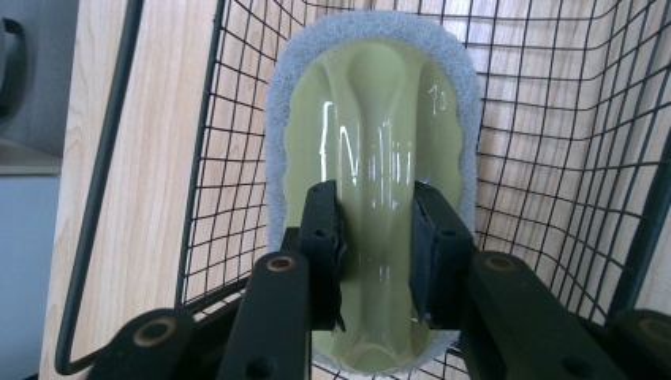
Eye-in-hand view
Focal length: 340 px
> How far does the surface at (57, 40) lie from the point of view of this shot, in mm? Leave out the unit.
1306
> Looking at this photo, would you say the surface at (344, 361) is nearer to the camera than the surface at (250, 214)?
Yes.
> Straight-line distance, the surface at (344, 361) to the surface at (57, 40), in mm? Leave out the unit.
1731
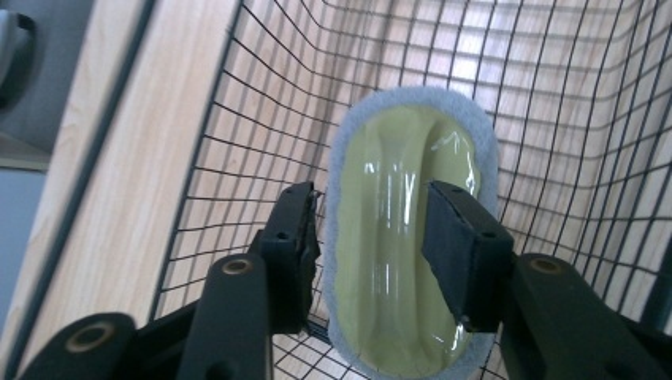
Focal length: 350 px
> How far does the surface at (84, 314) lie from the point of view of this shot, in mm? Leave out the unit.
272
> Looking at this photo, would you say the surface at (162, 37) is nearer to the camera than the surface at (53, 176)?
Yes.
> Straight-line distance, the surface at (162, 37) to the surface at (195, 266), in mm? Leave out the unit.
173
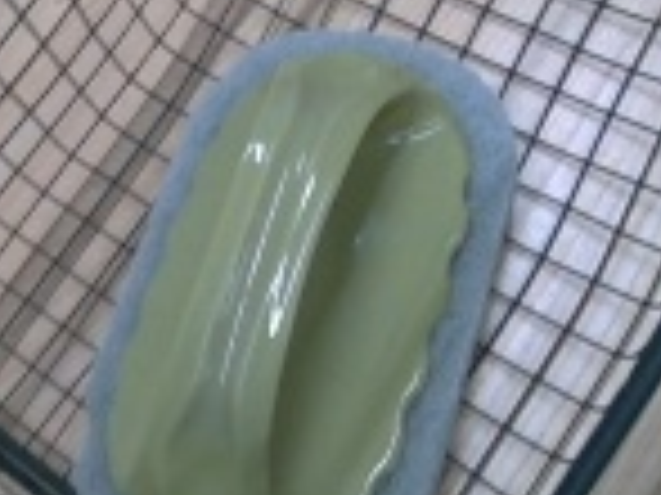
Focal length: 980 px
> How far does the surface at (119, 47) lie from the point of view of this shot, in mm? Leave out the unit.
271
> Looking at this photo, would you say the surface at (51, 218) is nearer to the camera than the surface at (240, 447)?
No.
> Straight-line distance, the surface at (119, 47) to the surface at (51, 218), in mm? Leave out the unit.
53
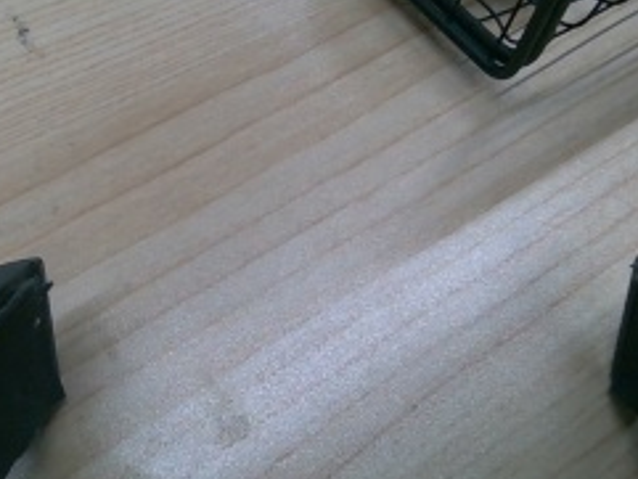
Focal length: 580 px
> How far does the surface at (419, 295) lie from the point of view of this shot, in mm? Leave out the unit.
106
> Looking at this photo, would you say the surface at (162, 464) is nearer to the camera than the surface at (461, 120)?
Yes.
> Straight-line distance, the surface at (512, 292) to the surface at (546, 456), in mm? Leave out the unit.
28
